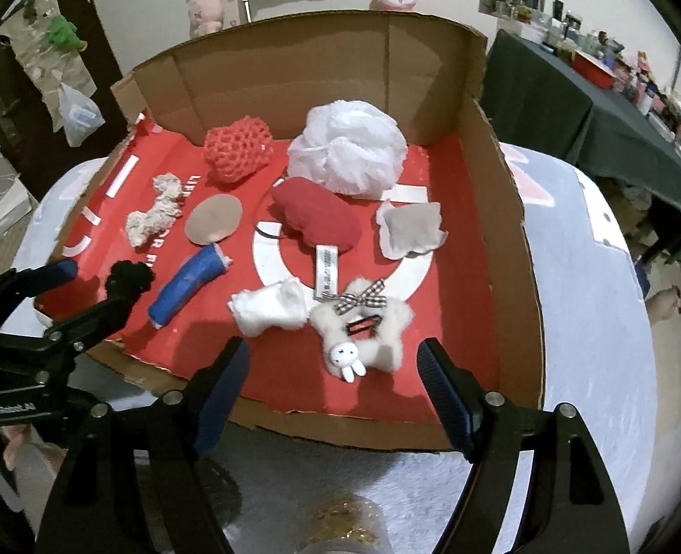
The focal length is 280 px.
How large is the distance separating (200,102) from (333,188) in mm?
192

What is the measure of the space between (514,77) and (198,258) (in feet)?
3.542

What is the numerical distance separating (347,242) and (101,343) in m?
0.208

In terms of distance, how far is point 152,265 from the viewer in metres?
0.206

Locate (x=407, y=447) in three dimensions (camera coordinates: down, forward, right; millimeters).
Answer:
(75, 104, 30)

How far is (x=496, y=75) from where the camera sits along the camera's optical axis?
2.471 feet

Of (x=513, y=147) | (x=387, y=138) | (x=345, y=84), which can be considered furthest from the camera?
(x=513, y=147)

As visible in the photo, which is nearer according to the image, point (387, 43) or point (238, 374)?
point (238, 374)

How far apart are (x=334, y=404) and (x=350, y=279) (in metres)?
0.084

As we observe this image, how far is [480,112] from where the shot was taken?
0.527ft

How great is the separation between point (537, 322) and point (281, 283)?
0.139 m

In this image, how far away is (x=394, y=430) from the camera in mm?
125

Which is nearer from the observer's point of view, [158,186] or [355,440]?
[355,440]

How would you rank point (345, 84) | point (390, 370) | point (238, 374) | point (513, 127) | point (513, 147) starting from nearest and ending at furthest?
1. point (238, 374)
2. point (390, 370)
3. point (345, 84)
4. point (513, 147)
5. point (513, 127)

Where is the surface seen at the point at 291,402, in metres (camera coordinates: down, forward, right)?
(0.072, 0.146, -0.027)

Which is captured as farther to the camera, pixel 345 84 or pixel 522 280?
pixel 345 84

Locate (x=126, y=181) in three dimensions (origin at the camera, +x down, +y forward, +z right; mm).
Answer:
(-103, 224, -234)

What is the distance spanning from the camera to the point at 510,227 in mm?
127

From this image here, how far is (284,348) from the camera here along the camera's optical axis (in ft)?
0.551

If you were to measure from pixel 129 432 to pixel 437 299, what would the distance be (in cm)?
17.9

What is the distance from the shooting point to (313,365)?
0.162 meters

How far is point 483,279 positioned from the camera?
157 millimetres

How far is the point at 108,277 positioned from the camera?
168 millimetres
